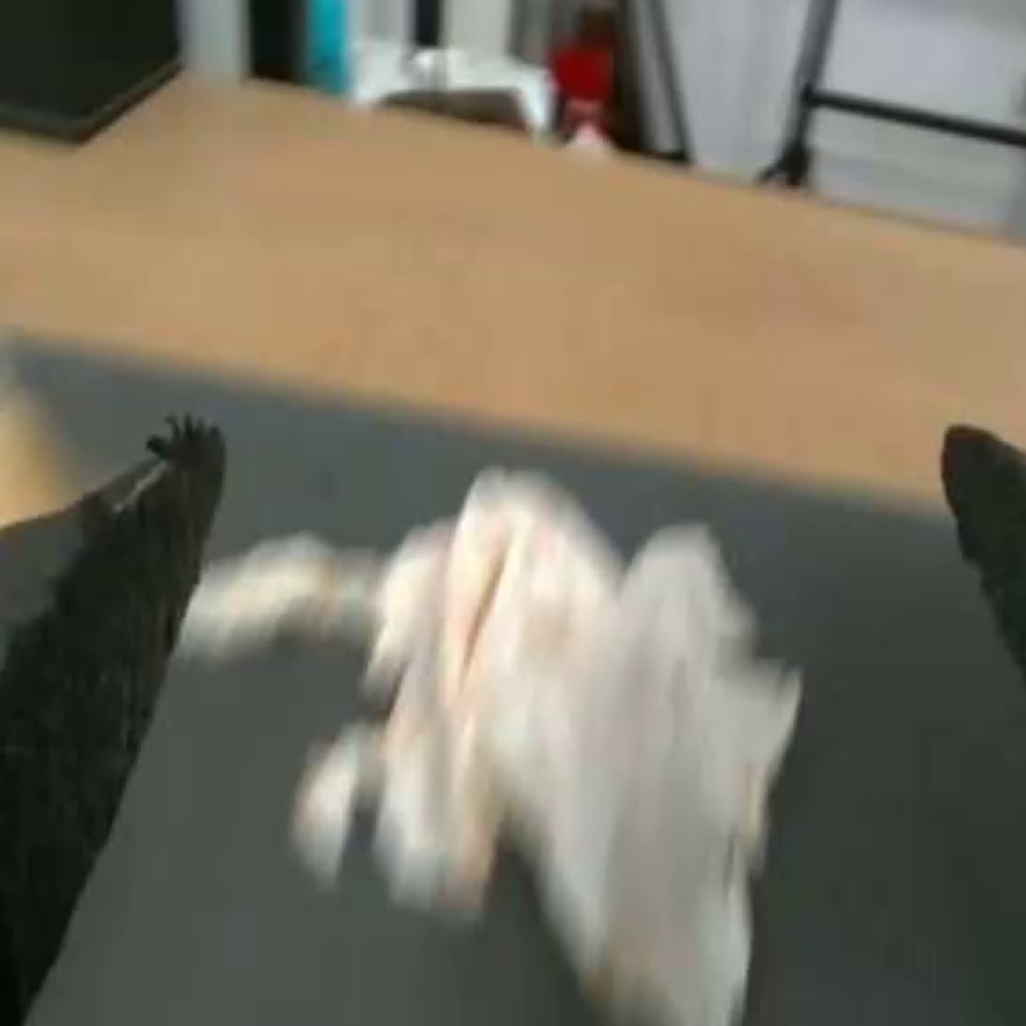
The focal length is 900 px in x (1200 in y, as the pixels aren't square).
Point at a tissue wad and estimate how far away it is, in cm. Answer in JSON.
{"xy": [541, 713], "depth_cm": 19.4}
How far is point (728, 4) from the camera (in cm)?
251.3
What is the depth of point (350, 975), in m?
0.17
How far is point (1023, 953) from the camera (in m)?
0.19
